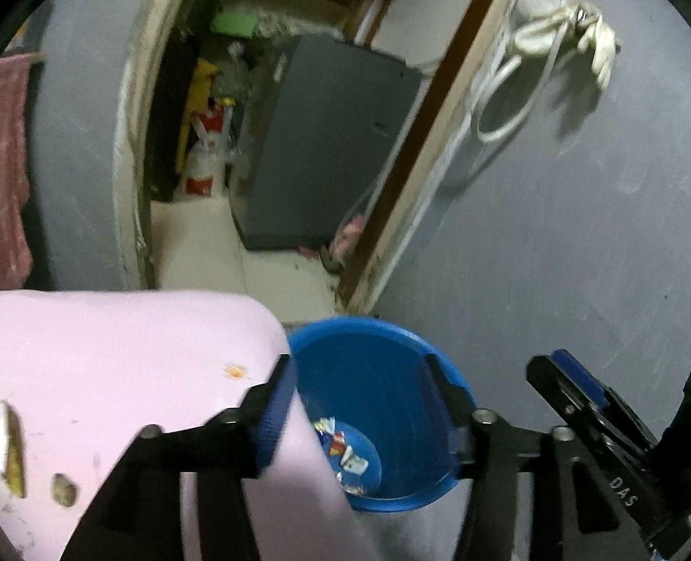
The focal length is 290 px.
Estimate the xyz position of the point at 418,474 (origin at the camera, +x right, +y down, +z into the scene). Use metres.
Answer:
(0.108, 0.290, 0.342)

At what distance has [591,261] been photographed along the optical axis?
43.1cm

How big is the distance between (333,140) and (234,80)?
2.451 feet

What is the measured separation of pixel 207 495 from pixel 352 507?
0.707 ft

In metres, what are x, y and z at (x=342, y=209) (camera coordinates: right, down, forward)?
(-0.013, -0.283, 1.117)

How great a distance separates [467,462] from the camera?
0.061 m

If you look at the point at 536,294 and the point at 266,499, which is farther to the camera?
the point at 536,294

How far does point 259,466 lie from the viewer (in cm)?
7.1

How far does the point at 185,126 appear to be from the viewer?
3.481ft

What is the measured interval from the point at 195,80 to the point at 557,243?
4.929 ft

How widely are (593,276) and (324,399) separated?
0.607 metres

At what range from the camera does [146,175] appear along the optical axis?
0.487m

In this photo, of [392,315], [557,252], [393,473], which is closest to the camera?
[393,473]

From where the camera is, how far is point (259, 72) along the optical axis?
948 mm

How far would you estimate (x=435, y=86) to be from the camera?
61.9 cm

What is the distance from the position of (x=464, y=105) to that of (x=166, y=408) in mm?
791

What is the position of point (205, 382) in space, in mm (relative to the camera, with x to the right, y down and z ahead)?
(-92, 66, 162)

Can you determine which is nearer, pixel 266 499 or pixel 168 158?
pixel 266 499

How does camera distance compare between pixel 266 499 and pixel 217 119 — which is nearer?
pixel 266 499

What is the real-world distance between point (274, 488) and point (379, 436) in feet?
1.380

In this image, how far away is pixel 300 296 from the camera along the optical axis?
1018 mm

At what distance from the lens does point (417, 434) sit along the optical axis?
39.9cm

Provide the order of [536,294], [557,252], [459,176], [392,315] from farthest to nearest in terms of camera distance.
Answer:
[392,315]
[459,176]
[536,294]
[557,252]
